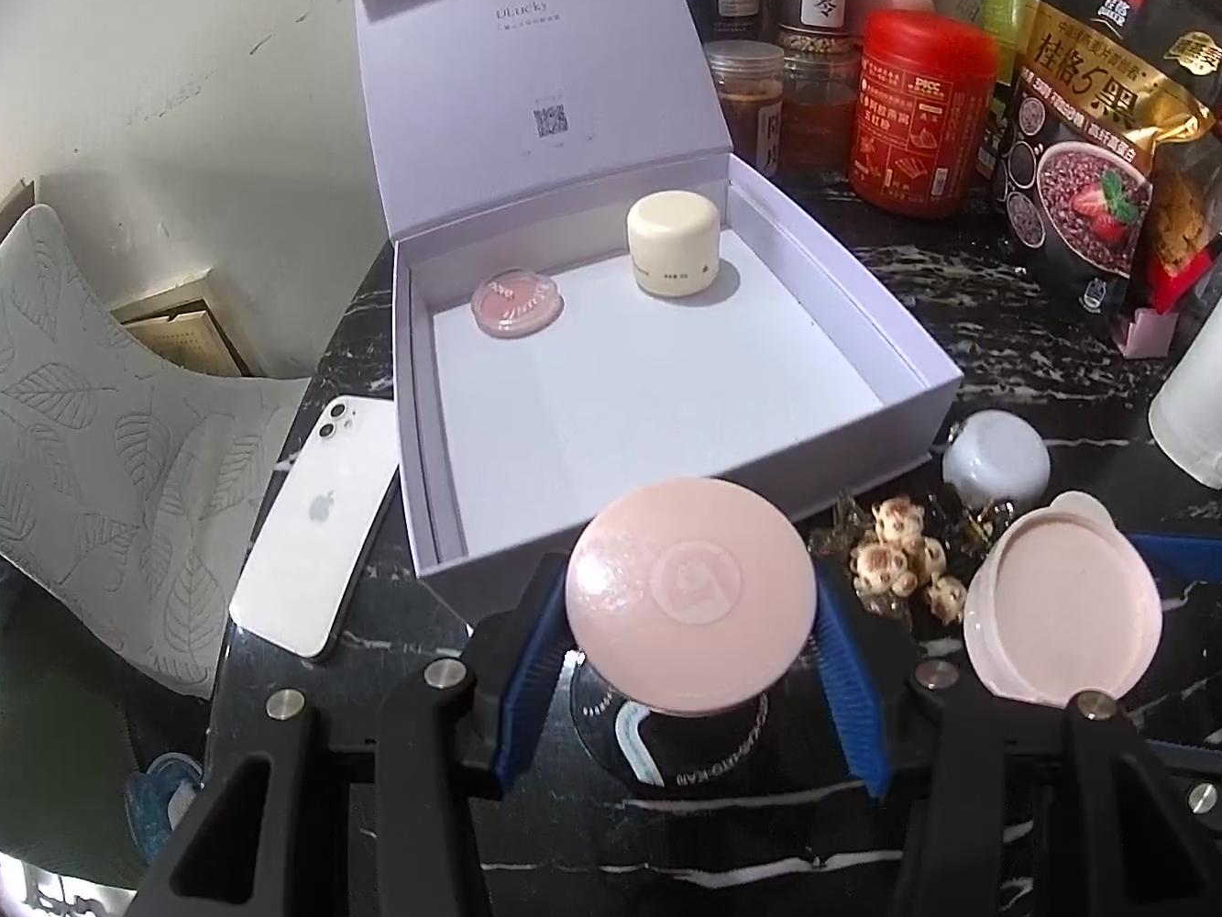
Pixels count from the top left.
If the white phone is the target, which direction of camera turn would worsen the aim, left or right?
right
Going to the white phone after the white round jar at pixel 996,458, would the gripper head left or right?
left
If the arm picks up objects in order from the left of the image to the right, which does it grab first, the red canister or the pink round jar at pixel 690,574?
the pink round jar
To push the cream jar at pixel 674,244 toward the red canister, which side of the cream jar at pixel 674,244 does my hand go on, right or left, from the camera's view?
left
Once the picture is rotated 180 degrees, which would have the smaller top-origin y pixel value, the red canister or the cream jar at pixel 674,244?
the cream jar
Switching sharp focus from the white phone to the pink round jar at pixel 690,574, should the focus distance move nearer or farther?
nearer
